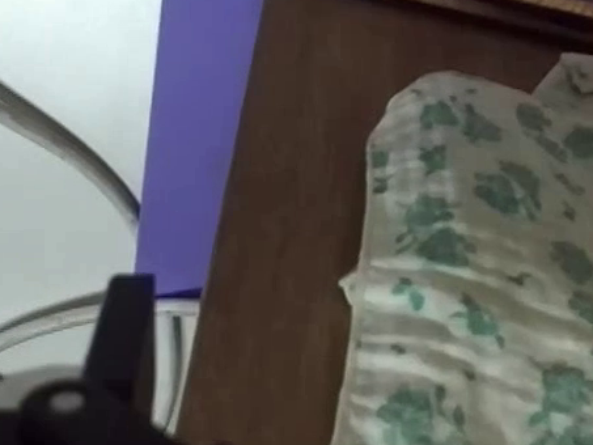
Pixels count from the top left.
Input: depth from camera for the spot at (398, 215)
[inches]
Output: 9.7 inches
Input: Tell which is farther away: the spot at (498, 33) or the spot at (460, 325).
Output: the spot at (498, 33)
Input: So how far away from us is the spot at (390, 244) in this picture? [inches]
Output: 9.4 inches
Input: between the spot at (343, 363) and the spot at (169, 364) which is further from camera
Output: the spot at (169, 364)
